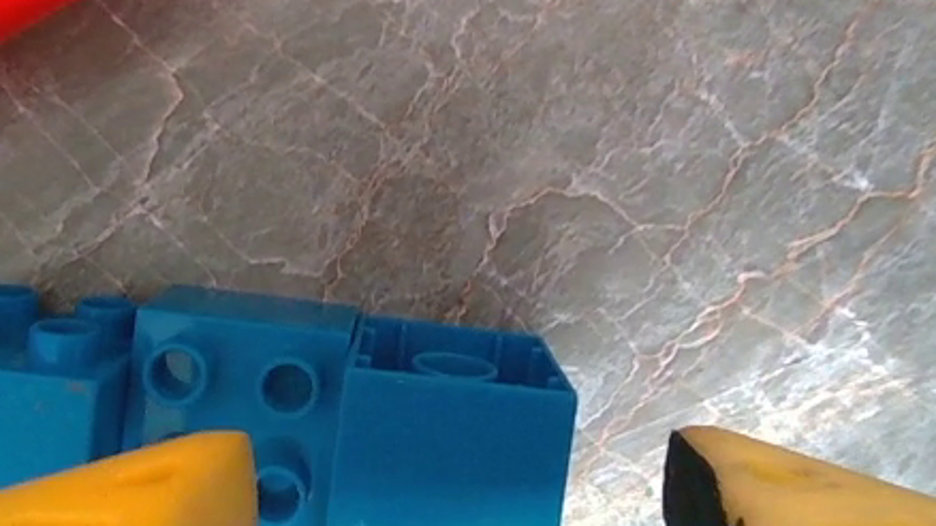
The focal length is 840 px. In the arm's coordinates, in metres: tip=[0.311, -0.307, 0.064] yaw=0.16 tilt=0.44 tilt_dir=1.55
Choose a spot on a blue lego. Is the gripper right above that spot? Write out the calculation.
Blue lego: pixel (413, 439)
Spot straight below the gripper: (438, 419)
Gap right in the picture ≈ -0.003 m
Gap up in the picture ≈ -0.002 m
Picture right, in the arm's axes = (cos(yaw), sin(yaw)) = (cos(0.16), sin(0.16)) = (0.987, 0.159)
Picture up, in the arm's axes = (-sin(yaw), cos(yaw)) = (-0.159, 0.987)
Move = gap right × picture right + gap up × picture up = -0.003 × (0.987, 0.159) + (-0.002) × (-0.159, 0.987) = (-0.003, -0.002) m
Target = tip + move = (0.311, -0.307) + (-0.003, -0.002) = (0.308, -0.309) m
Distance to move = √((-0.003)² + (-0.002)²) = 0.004 m
Lined up (within 0.02 m)? 0.004 < 0.02, so yes
